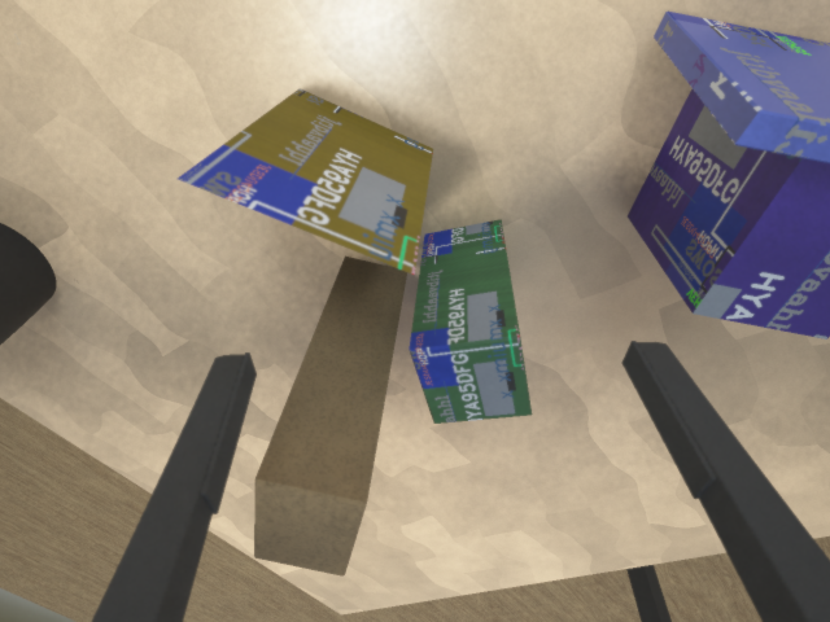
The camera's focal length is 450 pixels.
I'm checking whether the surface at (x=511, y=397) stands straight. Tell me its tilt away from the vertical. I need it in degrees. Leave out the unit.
90
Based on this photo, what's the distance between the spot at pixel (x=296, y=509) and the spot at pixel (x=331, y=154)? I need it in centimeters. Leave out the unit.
10
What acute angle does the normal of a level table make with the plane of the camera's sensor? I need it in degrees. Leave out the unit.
53
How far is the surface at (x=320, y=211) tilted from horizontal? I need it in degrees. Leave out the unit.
90
